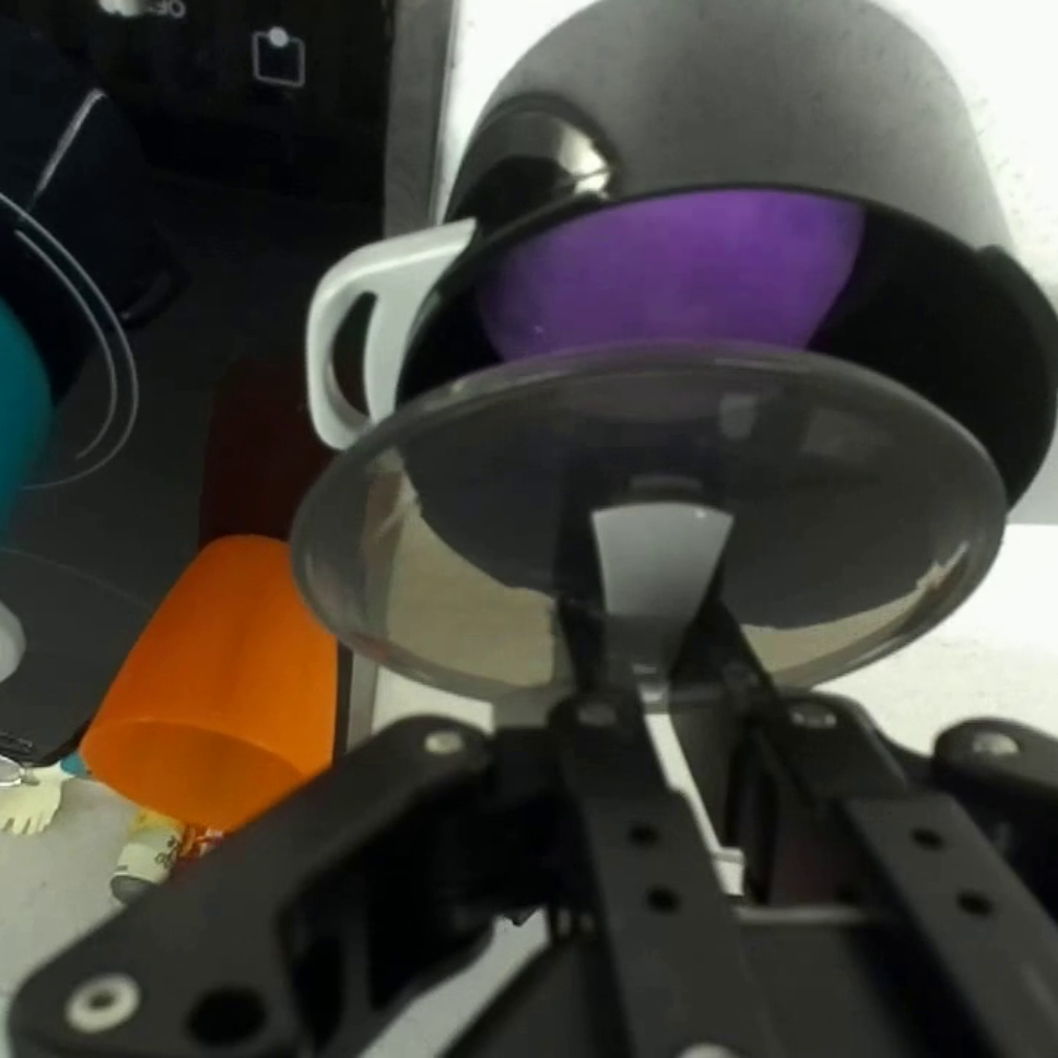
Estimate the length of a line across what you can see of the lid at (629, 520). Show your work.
Physical size ≈ 10.3 cm
Opposite edges: (292, 543), (1002, 495)
Size in pixels = √((1002 - 292)² + (543 - 495)²) = 712 px
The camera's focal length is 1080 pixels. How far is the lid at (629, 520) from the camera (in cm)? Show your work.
Distance from the camera = focal length × physical size / size in pixels = 1080 × 10.3 / 712 = 15.6 cm
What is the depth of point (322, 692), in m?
0.345
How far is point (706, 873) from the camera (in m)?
0.092
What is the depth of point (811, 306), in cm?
20.3
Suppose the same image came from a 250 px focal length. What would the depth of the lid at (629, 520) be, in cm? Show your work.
Distance from the camera = focal length × physical size / size in pixels = 250 × 10.3 / 712 = 3.6 cm
